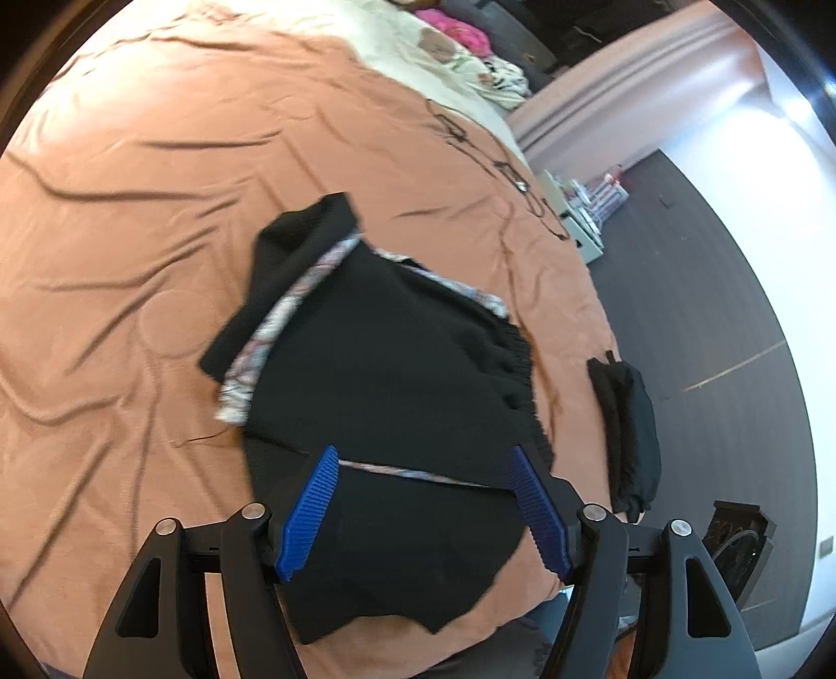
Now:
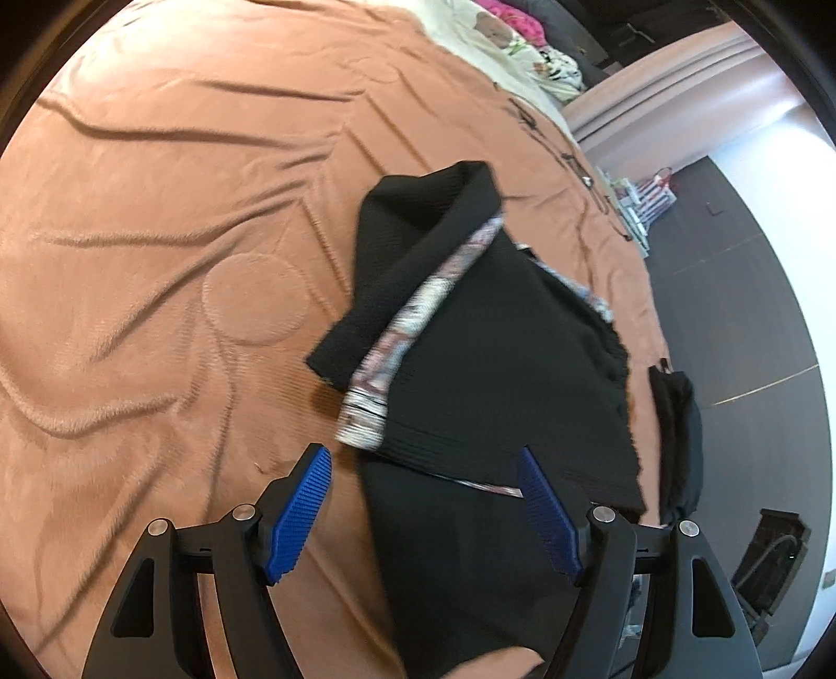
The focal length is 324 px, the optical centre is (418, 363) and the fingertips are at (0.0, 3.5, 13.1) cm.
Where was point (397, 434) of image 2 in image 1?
[264, 416]
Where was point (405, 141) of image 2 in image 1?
[311, 175]
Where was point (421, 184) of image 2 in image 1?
[298, 219]
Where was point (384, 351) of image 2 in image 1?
[248, 354]
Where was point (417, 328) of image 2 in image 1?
[272, 335]
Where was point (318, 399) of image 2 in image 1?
[214, 393]
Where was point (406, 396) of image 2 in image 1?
[272, 387]
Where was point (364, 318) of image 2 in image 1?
[236, 332]
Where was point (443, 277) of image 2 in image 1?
[291, 295]
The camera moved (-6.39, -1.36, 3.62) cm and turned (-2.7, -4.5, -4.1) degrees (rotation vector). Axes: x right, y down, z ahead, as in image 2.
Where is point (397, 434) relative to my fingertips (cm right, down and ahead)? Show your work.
Same point in image 1: (264, 416)
Lens distortion: too large to triangulate
Depth by eye ~ 13.2 cm
Right of the camera = (x - centre x) * depth / focal length = (397 - 418) * 13.2 / 324 = -0.9 cm
Down from the camera = (y - centre y) * depth / focal length = (434 - 363) * 13.2 / 324 = 2.9 cm
From the fingertips = (right, down, depth) - fingertips = (-0.9, 2.9, 13.2) - (0.0, 3.5, 13.1) = (-0.9, -0.6, 0.1) cm
Between the fingers? yes
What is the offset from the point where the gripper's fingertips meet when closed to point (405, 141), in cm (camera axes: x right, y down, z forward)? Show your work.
Same point in image 1: (311, 175)
Lens distortion: too large to triangulate
Depth by eye ~ 24.9 cm
Right of the camera ~ -1.2 cm
Down from the camera ~ -20.6 cm
From the fingertips = (right, down, depth) - fingertips = (-1.2, -20.6, 24.9) - (0.0, 3.5, 13.1) = (-1.2, -24.1, 11.8) cm
Between the fingers? no
